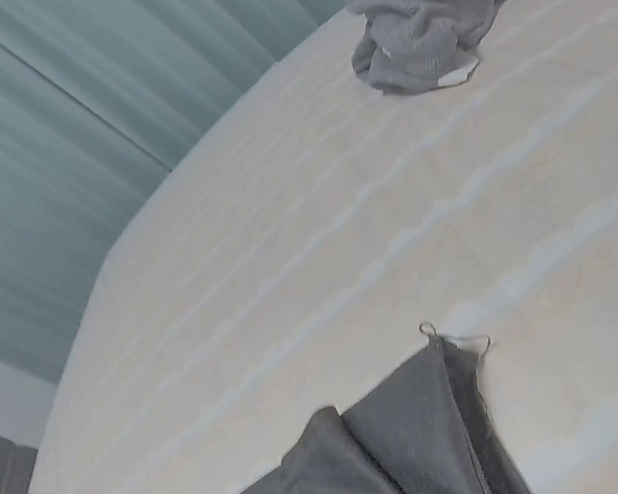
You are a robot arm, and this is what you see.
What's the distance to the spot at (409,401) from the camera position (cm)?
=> Roughly 13.1 cm
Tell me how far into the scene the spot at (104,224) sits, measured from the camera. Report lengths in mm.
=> Roughly 1708 mm
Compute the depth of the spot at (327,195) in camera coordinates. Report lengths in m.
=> Roughly 0.341 m
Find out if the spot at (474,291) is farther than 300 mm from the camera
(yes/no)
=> No
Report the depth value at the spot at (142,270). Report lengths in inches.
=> Roughly 28.8 in
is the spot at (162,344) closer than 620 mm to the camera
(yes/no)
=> Yes
